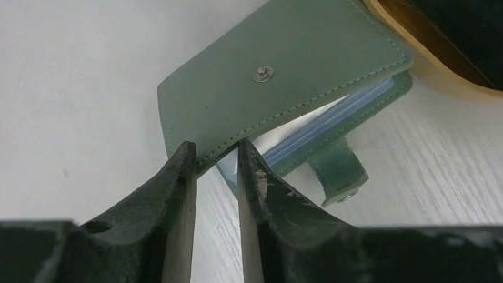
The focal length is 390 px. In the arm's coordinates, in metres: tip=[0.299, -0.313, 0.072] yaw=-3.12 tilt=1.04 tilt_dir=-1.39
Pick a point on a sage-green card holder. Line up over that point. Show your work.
Sage-green card holder: pixel (299, 73)
Spot straight below the gripper: (216, 150)
Error right in the image ~ 0.032 m
Error up in the image ~ 0.030 m
Image right, in the arm's axes = (cos(yaw), sin(yaw)) = (cos(-3.12), sin(-3.12)) = (-1.000, -0.022)
Image up, in the arm's axes = (-sin(yaw), cos(yaw)) = (0.022, -1.000)
Move = error right * image right + error up * image up = 0.032 * (-1.000, -0.022) + 0.030 * (0.022, -1.000) = (-0.031, -0.031) m
Target = tip + move = (0.299, -0.313) + (-0.031, -0.031) = (0.268, -0.344) m
Length of the move = sqrt((-0.031)**2 + (-0.031)**2) = 0.044 m
Already lined up (within 0.02 m)? 0.044 >= 0.02, so no
